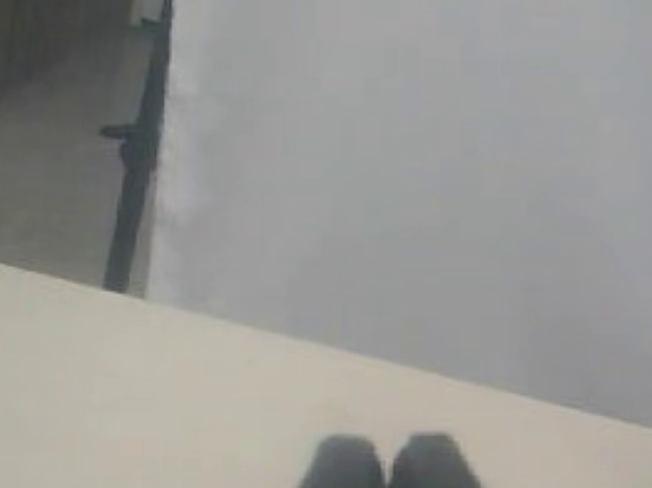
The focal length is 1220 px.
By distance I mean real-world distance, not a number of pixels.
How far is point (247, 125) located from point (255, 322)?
12.8 cm

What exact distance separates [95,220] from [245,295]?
1031 millimetres

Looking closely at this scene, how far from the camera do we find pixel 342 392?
533mm

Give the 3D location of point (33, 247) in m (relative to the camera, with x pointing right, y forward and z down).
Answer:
(-0.386, 1.650, 0.004)

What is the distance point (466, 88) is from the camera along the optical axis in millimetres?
697

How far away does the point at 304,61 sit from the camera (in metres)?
0.701

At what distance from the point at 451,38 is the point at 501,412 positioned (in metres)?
0.233

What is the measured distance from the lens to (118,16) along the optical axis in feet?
9.043

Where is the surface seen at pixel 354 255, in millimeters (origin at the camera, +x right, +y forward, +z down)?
(18, 747, 7)

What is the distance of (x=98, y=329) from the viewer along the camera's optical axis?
53.4 cm

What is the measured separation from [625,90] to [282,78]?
0.197 meters

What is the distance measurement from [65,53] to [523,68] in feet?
6.465

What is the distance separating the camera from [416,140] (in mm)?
714

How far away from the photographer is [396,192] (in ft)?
2.391

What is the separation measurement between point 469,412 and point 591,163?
0.718 ft

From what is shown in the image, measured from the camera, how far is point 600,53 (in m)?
0.680

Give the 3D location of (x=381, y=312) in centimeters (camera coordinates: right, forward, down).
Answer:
(3.5, 76.0, 4.3)

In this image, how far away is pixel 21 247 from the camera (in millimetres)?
1652
